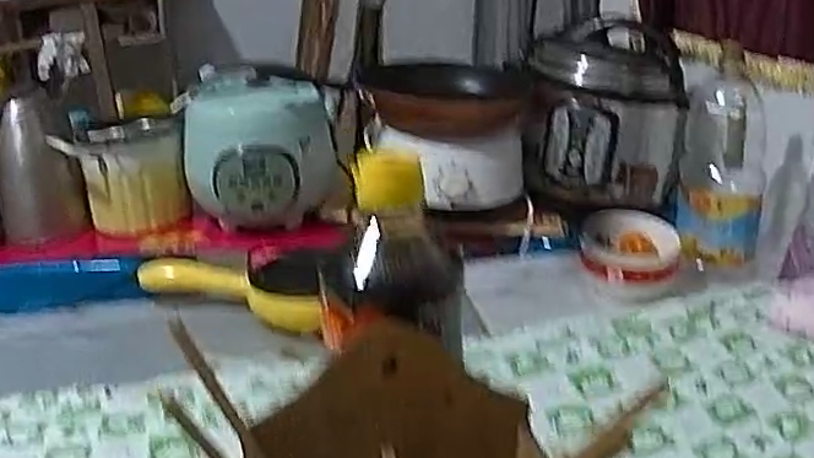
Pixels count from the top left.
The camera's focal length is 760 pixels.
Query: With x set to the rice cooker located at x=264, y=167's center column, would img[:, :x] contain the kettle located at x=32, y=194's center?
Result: Yes.
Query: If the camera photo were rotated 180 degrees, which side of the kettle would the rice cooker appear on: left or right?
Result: Left.
